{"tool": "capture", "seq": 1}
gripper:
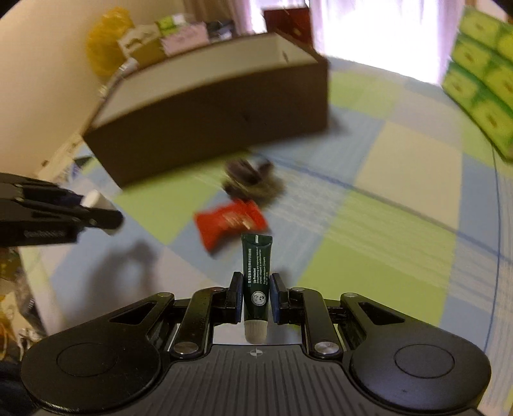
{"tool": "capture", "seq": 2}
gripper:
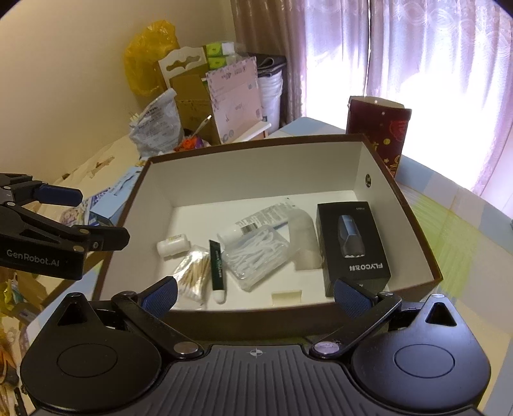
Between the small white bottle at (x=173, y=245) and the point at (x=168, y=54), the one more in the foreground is the small white bottle at (x=173, y=245).
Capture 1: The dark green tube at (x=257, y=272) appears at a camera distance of 13 cm.
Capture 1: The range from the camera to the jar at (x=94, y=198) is 19 cm.
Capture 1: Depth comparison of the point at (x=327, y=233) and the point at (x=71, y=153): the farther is the point at (x=71, y=153).
